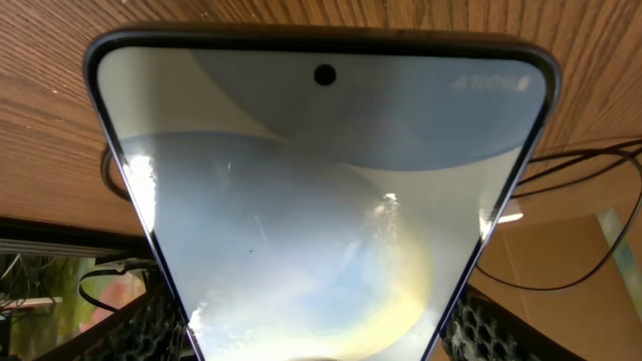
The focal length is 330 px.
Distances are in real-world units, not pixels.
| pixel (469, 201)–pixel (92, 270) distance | 449 millimetres |
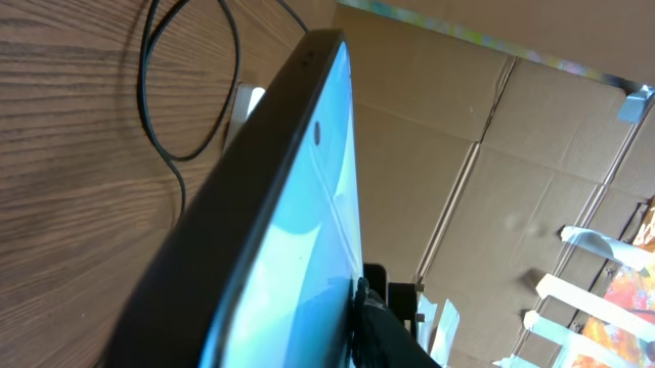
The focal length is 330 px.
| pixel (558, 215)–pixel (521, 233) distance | 93 millimetres |
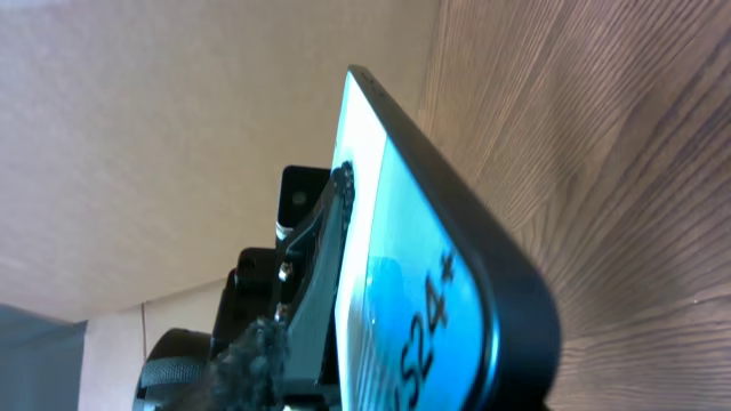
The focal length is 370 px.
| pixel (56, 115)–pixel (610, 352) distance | 611 millimetres |
